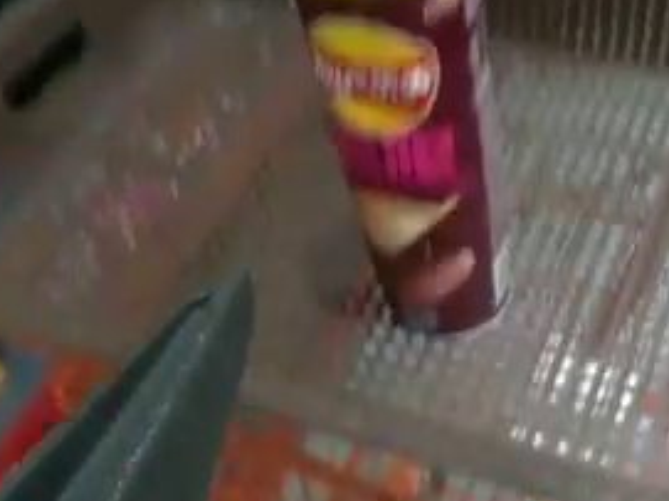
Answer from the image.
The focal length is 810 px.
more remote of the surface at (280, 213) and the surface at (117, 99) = the surface at (117, 99)
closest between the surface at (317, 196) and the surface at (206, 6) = the surface at (317, 196)
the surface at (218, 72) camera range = 23.4in
